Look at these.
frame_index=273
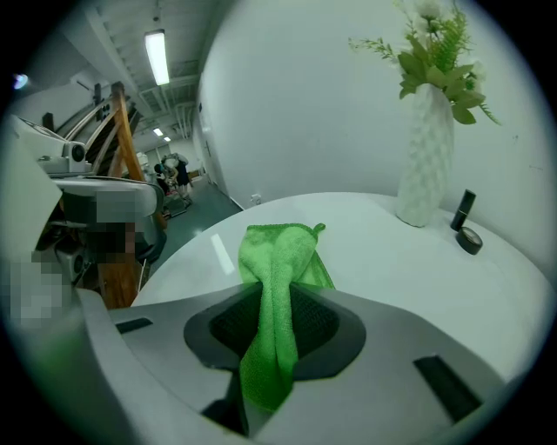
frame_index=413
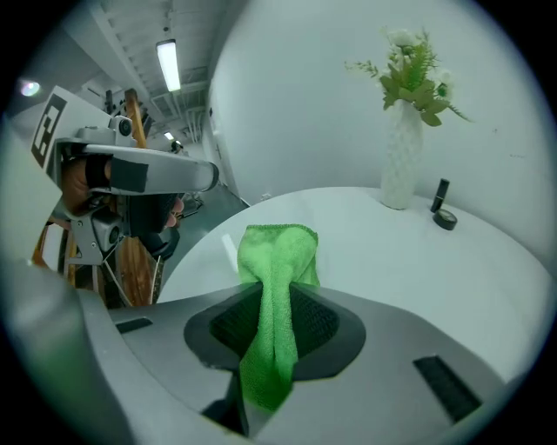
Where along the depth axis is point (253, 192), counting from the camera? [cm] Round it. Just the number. 155
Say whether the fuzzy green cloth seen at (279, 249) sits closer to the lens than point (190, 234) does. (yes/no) yes
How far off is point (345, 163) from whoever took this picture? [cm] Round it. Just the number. 45
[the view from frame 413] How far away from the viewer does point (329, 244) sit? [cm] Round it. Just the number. 18
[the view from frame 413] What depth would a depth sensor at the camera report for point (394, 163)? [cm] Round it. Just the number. 18
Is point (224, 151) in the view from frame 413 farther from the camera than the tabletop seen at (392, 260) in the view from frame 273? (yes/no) yes
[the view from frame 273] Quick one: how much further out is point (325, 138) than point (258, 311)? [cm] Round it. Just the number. 31
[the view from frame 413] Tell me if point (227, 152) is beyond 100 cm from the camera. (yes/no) yes
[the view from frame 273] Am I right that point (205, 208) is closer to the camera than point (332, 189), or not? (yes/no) no
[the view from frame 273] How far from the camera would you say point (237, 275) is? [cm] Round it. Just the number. 13
